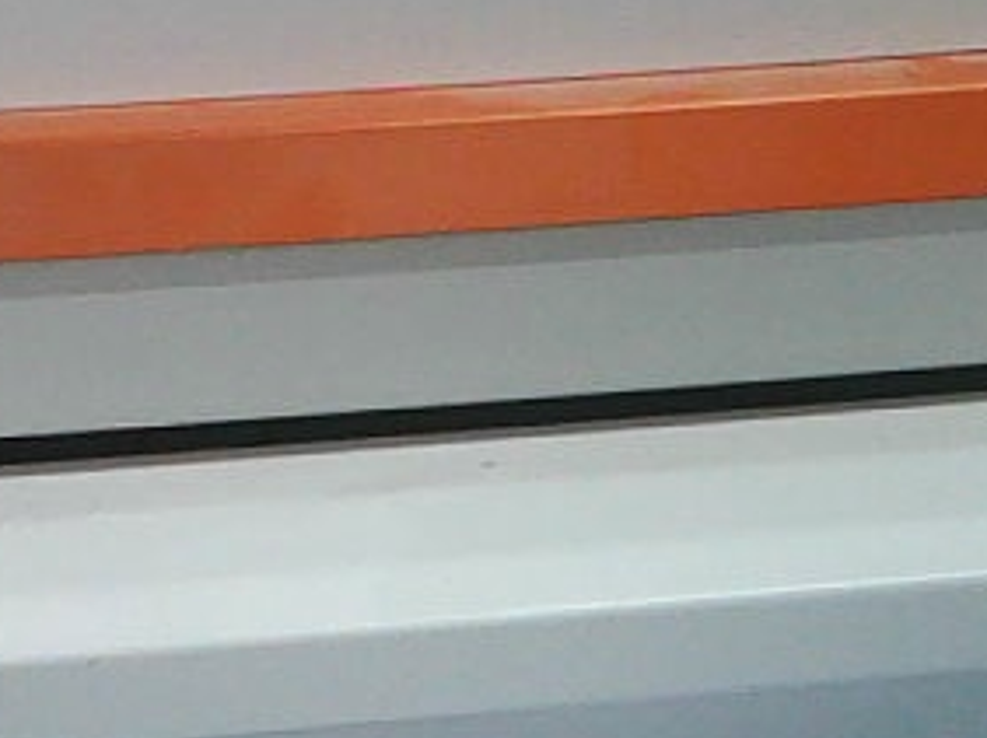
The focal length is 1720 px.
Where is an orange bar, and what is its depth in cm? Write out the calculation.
Location: (453, 159)
Edges: (446, 89), (455, 232)
Span in the image = sqrt((455 - 446)^2 + (232 - 89)^2) = 143 px
Real span: about 2.6 cm
Distance from the camera = focal length * real span / span in the image = 1720 * 2.6 / 143 = 31.3 cm
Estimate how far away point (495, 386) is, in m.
0.34
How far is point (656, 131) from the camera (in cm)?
30.2
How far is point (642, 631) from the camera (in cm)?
30.1
